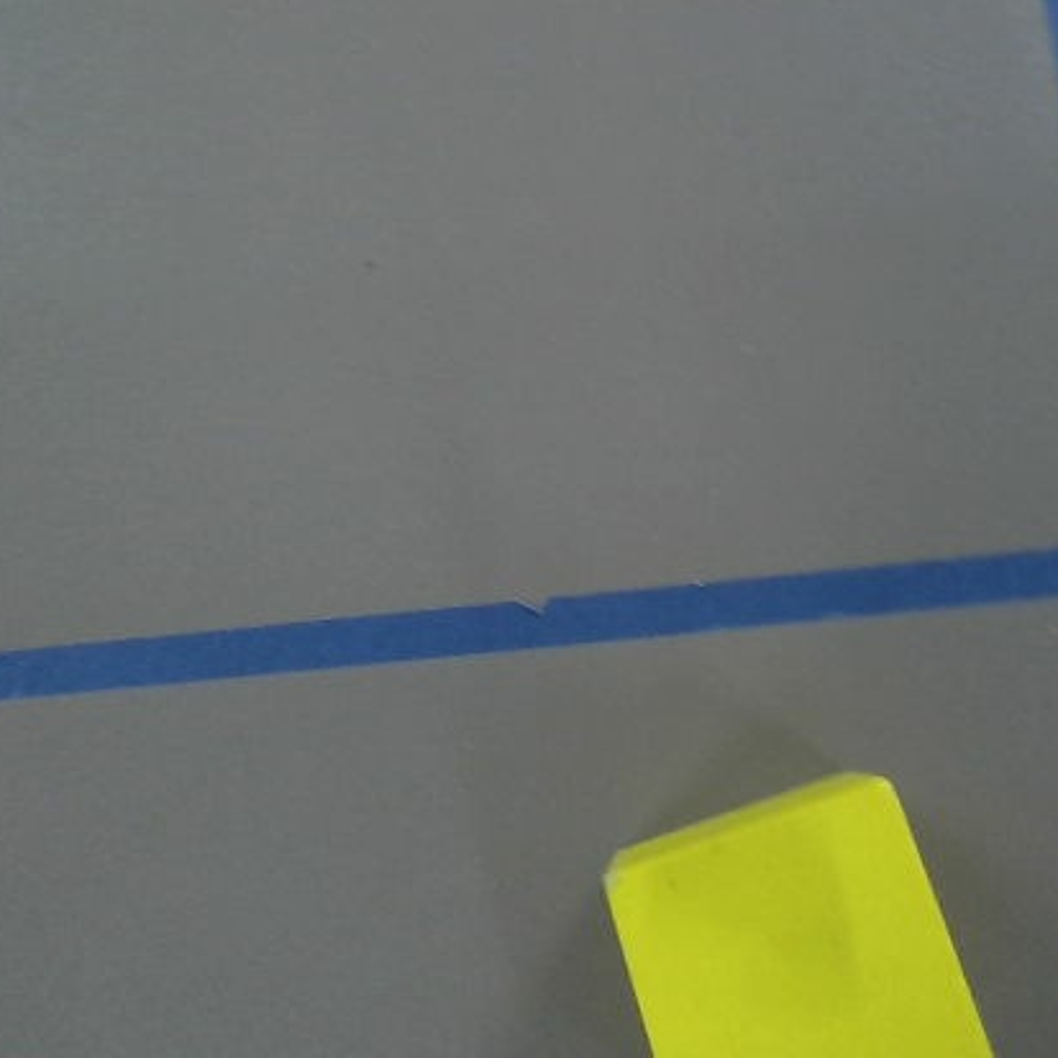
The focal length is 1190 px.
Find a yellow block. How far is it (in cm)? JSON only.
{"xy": [780, 923], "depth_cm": 18.5}
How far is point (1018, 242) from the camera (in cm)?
26.1
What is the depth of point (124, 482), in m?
0.256
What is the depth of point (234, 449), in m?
0.257
